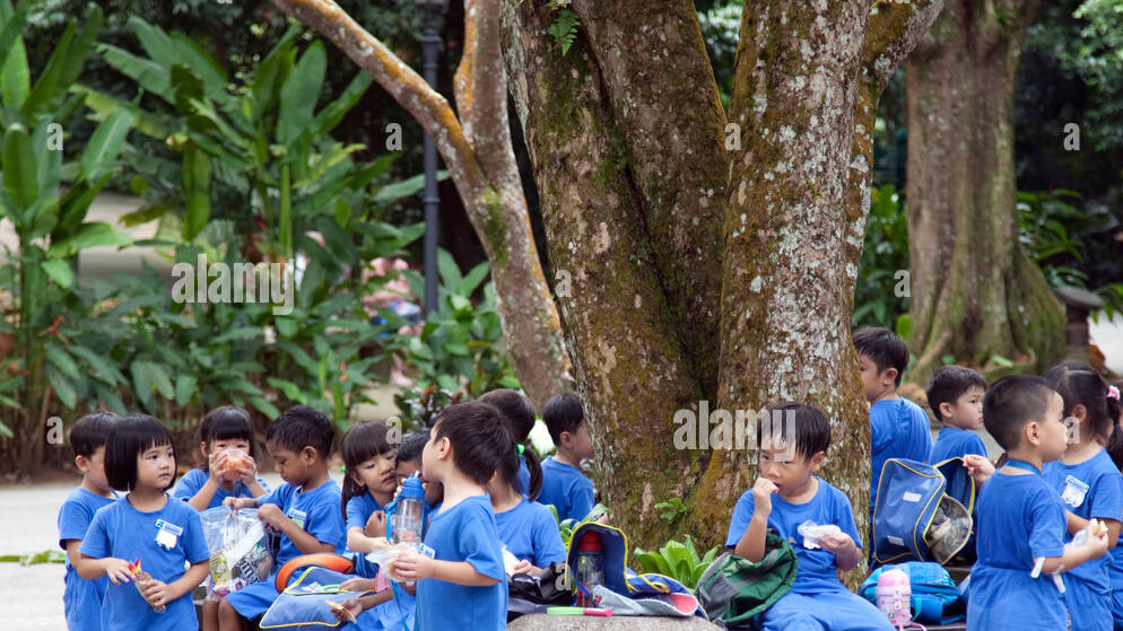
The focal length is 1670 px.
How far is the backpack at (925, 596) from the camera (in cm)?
603.9
